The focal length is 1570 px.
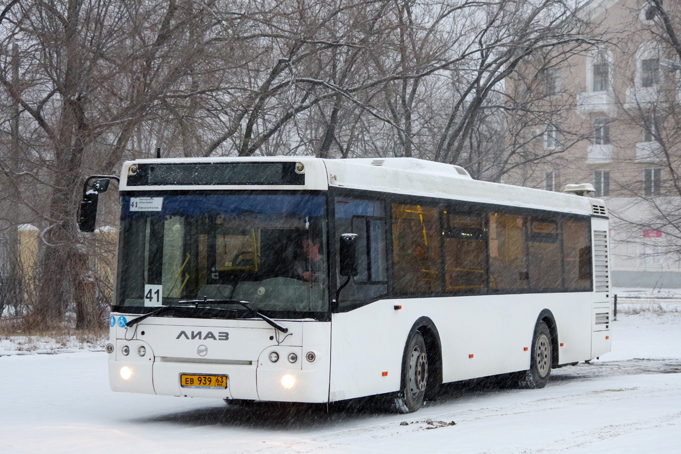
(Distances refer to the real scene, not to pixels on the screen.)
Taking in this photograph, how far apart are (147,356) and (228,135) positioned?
17213 millimetres

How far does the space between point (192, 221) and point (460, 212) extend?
4.94 m

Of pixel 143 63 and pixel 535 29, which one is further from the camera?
pixel 535 29

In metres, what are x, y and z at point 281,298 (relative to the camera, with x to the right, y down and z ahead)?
(-0.57, 0.69, 15.24)

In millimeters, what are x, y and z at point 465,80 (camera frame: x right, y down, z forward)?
(3752, -4384, 47160)

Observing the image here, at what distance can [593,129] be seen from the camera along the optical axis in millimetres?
50704

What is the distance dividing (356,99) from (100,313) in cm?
765

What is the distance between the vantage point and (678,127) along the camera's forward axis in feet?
163

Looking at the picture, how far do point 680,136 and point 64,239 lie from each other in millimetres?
24081

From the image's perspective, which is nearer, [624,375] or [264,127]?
[624,375]

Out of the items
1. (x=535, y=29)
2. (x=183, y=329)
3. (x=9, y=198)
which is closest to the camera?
(x=183, y=329)

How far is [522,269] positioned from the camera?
22.4 metres

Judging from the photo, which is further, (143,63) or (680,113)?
(680,113)

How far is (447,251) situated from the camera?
19.2m

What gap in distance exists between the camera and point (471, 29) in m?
44.3

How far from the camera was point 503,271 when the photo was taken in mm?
21510

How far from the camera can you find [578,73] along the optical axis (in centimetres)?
7911

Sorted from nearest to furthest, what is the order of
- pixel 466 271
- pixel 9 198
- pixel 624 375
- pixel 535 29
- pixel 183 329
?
pixel 183 329, pixel 466 271, pixel 624 375, pixel 9 198, pixel 535 29

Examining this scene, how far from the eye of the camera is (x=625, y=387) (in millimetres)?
21989

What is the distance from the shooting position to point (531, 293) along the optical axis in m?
22.9

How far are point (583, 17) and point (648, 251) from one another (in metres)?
14.4

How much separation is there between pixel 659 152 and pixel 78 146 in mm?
25526

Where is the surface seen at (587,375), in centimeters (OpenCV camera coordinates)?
(407, 246, 2593)
